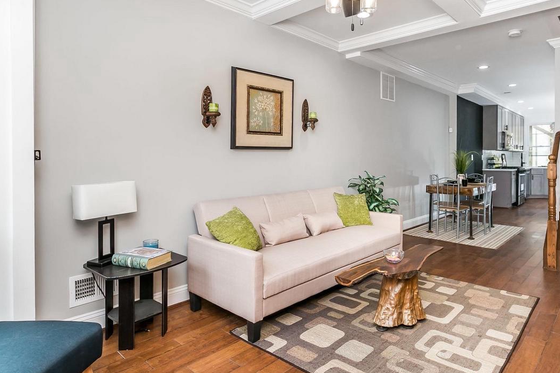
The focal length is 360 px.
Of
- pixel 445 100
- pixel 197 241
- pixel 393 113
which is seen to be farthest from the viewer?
pixel 445 100

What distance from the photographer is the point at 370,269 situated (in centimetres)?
249

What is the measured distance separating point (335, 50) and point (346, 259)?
2.76m

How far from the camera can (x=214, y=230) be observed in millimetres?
2954

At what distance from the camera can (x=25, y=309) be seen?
7.51ft

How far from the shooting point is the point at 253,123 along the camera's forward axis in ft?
11.8

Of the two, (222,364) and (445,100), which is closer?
(222,364)

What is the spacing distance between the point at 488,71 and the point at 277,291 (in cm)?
543

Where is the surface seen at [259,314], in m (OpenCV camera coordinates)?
(-0.13, 0.87, 2.50)

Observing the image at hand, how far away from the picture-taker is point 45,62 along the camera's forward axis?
2443 mm

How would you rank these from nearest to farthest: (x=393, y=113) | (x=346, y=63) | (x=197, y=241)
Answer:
(x=197, y=241) → (x=346, y=63) → (x=393, y=113)

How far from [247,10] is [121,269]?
252 centimetres

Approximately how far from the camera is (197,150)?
323cm

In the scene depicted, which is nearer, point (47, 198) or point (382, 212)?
point (47, 198)

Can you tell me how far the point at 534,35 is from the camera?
3.93 meters

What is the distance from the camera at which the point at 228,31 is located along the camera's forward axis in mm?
3361

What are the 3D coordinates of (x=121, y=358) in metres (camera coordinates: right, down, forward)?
(-0.97, 1.06, 2.38)

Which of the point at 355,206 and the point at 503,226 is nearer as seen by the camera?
the point at 355,206

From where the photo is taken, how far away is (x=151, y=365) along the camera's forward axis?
7.52 ft

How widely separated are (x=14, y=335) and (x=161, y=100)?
72.9 inches

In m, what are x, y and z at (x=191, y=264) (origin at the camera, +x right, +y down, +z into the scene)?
(-0.70, 0.63, 3.03)

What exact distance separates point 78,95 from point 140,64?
512mm

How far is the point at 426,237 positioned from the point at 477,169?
12.5 feet
